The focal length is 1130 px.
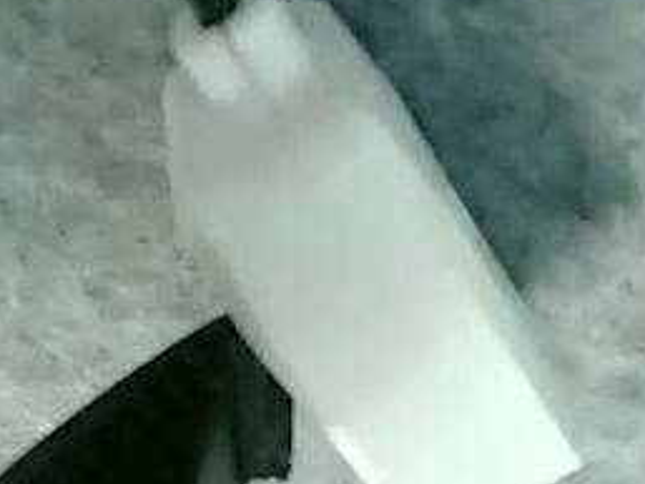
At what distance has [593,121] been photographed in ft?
0.378

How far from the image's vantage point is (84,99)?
124mm

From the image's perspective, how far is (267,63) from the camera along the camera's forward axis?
0.102m

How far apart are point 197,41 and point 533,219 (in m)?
0.044

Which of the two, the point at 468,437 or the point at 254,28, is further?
the point at 468,437

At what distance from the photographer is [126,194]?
132mm

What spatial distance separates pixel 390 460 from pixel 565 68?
4.5 centimetres

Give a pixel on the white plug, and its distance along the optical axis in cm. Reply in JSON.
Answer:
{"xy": [355, 277], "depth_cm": 10.9}

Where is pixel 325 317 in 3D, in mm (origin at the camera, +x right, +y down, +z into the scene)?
(0, 7, 112)

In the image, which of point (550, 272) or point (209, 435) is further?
point (550, 272)

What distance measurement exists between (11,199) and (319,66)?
0.049 meters

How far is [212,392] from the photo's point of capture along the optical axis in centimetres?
11.0

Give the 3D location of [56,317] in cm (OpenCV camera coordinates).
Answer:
(-3.4, 0.9, 15.0)

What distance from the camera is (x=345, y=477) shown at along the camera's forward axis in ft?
0.541

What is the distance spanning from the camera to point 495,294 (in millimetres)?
114

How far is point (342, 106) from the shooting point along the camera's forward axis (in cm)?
10.2

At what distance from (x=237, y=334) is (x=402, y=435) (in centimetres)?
2.1
